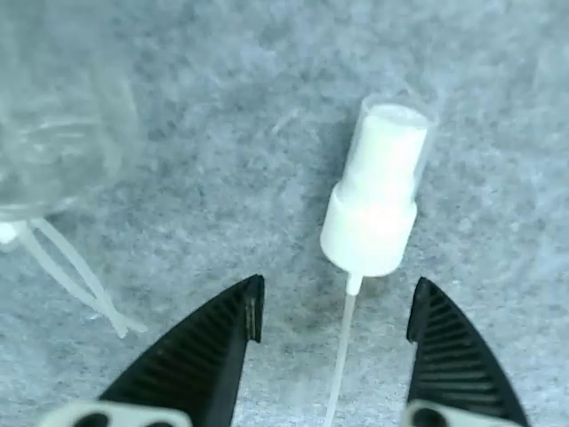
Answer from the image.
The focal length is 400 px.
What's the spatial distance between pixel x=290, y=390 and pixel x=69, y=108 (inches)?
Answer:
5.9 inches.
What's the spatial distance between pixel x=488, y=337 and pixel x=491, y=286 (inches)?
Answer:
1.2 inches.
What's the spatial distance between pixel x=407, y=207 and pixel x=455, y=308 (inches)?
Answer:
1.3 inches.
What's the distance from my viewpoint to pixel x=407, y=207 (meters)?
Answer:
0.101 meters.
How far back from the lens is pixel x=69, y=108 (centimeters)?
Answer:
10.5 centimeters.
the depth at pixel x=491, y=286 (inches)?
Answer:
5.2 inches.
